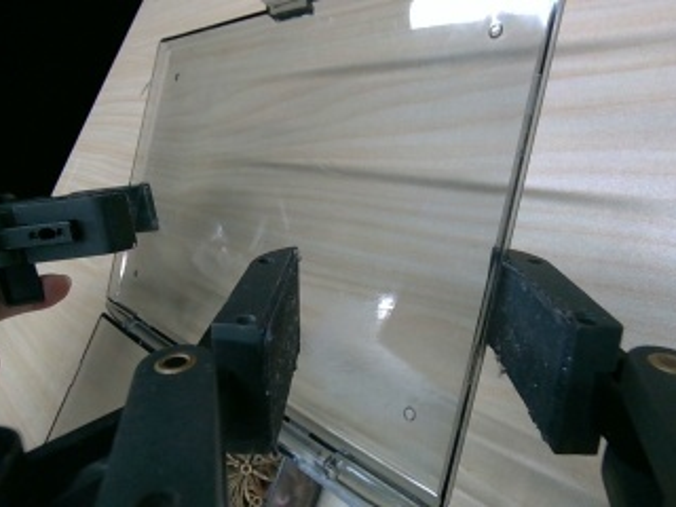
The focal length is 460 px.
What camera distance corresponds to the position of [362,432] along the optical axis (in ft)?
0.535

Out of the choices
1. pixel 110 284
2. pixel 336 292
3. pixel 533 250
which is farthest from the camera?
pixel 110 284

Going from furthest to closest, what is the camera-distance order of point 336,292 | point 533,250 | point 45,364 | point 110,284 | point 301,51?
point 45,364 → point 110,284 → point 301,51 → point 336,292 → point 533,250

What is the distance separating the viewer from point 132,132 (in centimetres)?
38.7

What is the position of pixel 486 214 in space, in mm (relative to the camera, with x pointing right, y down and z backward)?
(53, -14, -160)

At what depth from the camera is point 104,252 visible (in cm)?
18.1

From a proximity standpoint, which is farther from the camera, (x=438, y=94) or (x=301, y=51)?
(x=301, y=51)

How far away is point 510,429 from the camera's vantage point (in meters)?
0.133

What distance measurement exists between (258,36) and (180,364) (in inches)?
11.21

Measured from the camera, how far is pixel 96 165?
0.412 metres

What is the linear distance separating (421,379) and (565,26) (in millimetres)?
138

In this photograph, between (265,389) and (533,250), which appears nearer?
(265,389)

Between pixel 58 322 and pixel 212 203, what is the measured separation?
0.180m

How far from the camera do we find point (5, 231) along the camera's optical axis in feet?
0.573

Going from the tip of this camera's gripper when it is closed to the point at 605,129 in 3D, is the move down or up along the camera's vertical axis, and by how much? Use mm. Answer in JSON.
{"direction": "up", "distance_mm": 46}

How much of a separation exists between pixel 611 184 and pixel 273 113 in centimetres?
18.5

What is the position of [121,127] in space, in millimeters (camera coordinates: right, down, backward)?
(-187, -109, -404)

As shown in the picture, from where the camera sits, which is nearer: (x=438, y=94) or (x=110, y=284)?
(x=438, y=94)

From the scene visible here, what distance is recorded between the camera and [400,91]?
207mm

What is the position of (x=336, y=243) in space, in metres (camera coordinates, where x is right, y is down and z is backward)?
(0.000, -0.004, -0.200)

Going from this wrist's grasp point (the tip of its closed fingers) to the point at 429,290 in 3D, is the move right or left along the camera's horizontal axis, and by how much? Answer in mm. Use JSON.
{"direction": "right", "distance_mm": 20}

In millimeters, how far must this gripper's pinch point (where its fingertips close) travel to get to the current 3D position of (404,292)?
61

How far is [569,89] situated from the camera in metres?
0.156

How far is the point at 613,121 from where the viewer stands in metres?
0.142

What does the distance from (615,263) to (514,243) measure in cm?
3.1

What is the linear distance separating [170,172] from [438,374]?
0.245 metres

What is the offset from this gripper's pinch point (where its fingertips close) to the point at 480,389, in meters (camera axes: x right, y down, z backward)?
(0.031, 0.036, -0.030)
